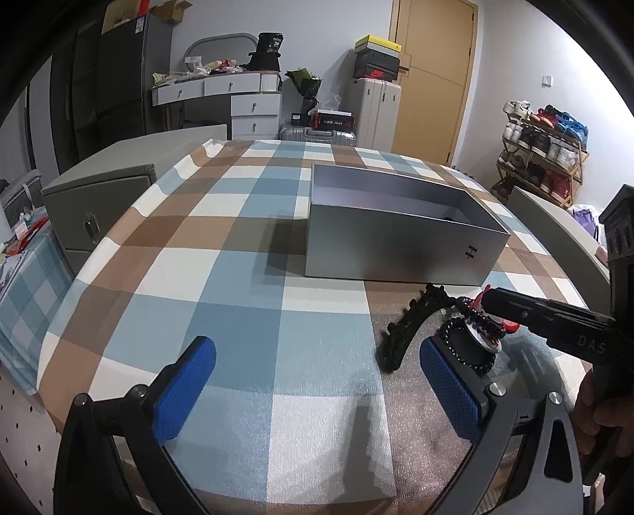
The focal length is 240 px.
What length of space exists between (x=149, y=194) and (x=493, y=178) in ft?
7.679

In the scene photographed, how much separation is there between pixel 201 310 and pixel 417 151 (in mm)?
2503

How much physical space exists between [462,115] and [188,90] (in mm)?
2443

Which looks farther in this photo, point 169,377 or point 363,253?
point 363,253

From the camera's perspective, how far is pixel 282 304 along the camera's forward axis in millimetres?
172

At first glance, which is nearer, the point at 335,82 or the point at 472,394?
the point at 472,394

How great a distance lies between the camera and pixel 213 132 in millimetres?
473

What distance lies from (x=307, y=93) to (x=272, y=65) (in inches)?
15.26

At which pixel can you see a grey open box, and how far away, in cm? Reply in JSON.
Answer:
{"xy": [396, 246], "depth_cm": 17.7}

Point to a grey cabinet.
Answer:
(99, 206)

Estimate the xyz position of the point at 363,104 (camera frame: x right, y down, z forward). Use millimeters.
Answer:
(311, -1117, 1338)

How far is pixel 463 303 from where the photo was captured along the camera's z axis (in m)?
0.162

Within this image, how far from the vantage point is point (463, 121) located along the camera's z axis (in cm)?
180.5

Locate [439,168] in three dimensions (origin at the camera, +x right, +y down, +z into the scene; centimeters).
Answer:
(32.6, -27.2, 55.2)

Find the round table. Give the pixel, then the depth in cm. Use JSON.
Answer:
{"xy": [222, 246], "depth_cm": 21.6}

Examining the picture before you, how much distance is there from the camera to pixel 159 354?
12.7cm

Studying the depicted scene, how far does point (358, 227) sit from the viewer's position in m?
0.166

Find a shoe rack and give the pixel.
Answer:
(543, 155)

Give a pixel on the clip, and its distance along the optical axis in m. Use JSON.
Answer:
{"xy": [412, 329], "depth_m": 0.154}

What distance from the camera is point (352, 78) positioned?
152.6 cm

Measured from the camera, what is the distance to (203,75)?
3.650 feet

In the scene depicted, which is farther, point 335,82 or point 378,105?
point 335,82
